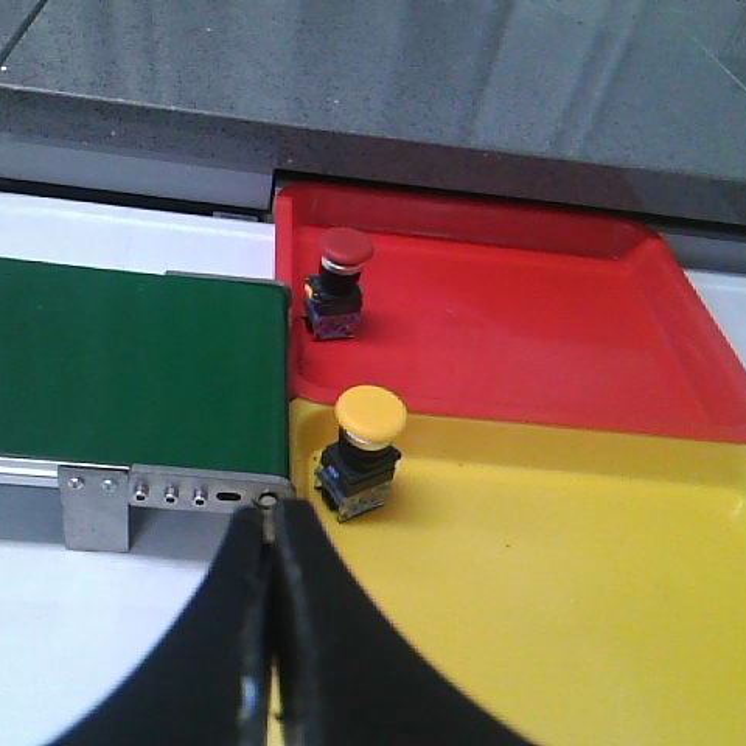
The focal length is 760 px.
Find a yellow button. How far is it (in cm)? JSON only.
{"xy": [370, 412], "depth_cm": 39.8}
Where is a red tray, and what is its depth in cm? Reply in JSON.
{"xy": [508, 311], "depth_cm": 59.3}
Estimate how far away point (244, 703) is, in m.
0.066
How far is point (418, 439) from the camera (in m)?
0.469
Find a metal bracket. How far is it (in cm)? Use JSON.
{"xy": [97, 493], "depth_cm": 37.2}
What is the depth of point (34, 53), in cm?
61.3
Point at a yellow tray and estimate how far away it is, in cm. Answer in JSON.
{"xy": [577, 574], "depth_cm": 42.7}
